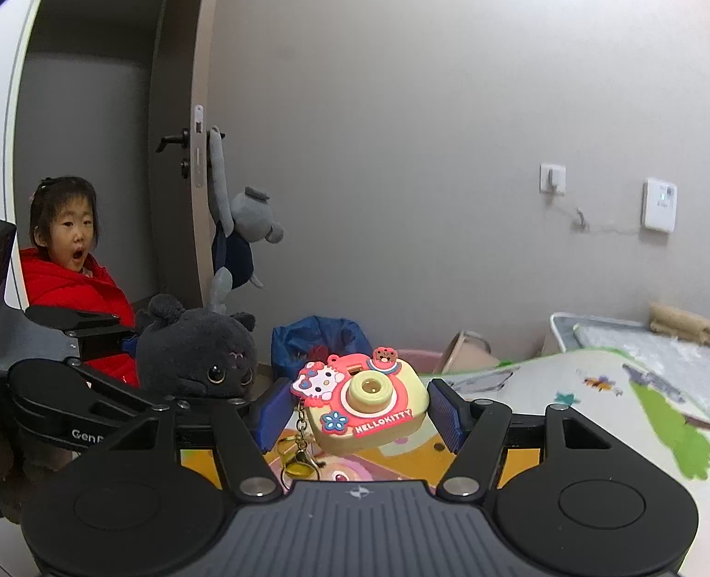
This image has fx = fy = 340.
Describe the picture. A black gripper holds a colorful toy camera keychain over a mat with printed pictures, while a child in red stands by an open door with a plush toy hanging from its handle.
Is pixel (379, 270) more in the foreground than pixel (542, 266)? No.
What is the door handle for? Opening and closing the door
What's the camera's distance to the red jacket seen at (77, 292)? Measure in mm. 510
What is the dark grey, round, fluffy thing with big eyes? A plush toy
How much distance separates the camera from the round dark-grey plush cat toy seen at (202, 352)? Measure in mm. 182
